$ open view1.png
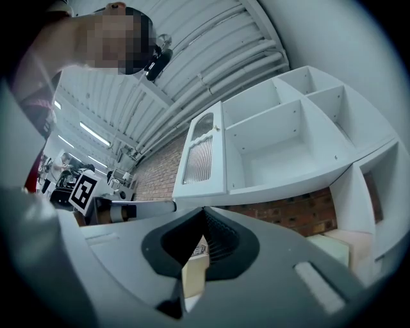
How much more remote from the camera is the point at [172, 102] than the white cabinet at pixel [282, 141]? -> 1047 millimetres
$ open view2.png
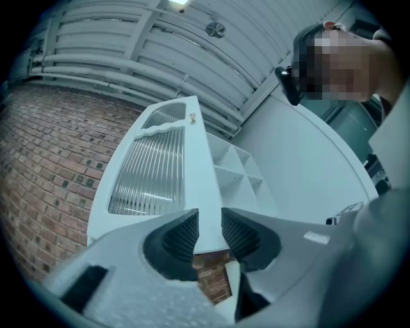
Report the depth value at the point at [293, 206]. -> 724 millimetres
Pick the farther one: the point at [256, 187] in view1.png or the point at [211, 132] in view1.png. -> the point at [211, 132] in view1.png
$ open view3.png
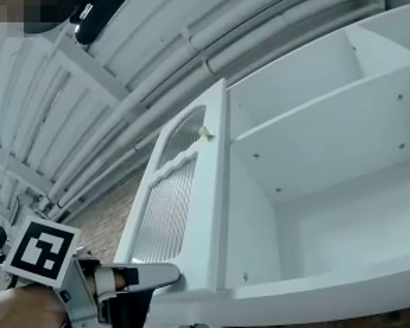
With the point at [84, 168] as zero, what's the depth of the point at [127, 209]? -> -609 millimetres
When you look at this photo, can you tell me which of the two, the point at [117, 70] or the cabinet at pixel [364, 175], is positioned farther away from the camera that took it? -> the point at [117, 70]
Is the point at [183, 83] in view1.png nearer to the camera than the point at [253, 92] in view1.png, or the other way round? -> the point at [253, 92] in view1.png
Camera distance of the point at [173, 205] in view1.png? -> 153 millimetres
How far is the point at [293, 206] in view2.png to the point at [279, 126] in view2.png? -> 955 millimetres
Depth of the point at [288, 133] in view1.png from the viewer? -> 431 millimetres
